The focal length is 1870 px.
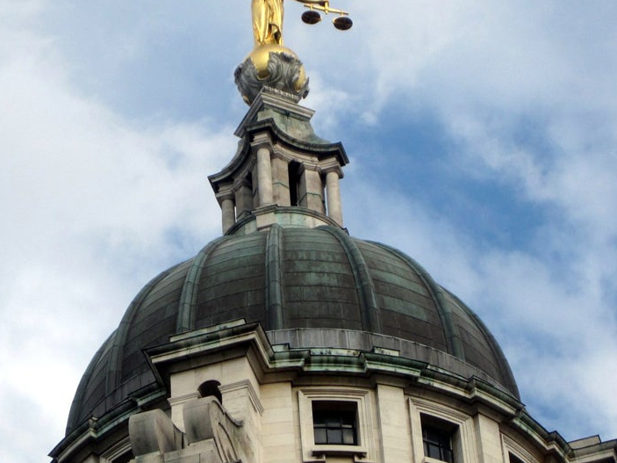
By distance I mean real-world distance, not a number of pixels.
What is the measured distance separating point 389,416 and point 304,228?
9573mm

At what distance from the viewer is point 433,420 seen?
4704cm

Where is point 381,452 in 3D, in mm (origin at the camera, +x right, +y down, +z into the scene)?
(1756, 5333, 45271)

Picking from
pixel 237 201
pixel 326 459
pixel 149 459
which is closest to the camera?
pixel 149 459

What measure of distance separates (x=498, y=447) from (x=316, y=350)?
5275mm

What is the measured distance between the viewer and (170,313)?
1984 inches

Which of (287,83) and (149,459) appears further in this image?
(287,83)

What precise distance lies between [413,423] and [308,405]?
8.78 feet

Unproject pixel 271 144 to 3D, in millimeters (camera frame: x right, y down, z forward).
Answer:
(-1202, -2834, 61051)

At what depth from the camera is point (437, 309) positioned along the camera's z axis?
50862 mm

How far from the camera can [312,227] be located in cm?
5711

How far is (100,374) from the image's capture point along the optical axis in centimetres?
5126

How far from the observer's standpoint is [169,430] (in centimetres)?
3807

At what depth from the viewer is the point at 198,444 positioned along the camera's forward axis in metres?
37.4

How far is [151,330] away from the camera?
50.5 metres

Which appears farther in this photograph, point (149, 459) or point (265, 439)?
point (265, 439)

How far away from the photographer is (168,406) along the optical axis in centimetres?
4647

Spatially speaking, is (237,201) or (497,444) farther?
(237,201)

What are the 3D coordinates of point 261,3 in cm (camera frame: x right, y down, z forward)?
(-164, -800, 6582)

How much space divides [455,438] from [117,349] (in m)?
9.91

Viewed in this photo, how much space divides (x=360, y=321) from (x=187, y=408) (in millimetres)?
11336

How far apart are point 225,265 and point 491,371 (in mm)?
7792

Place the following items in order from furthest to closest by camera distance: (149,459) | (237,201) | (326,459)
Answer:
1. (237,201)
2. (326,459)
3. (149,459)
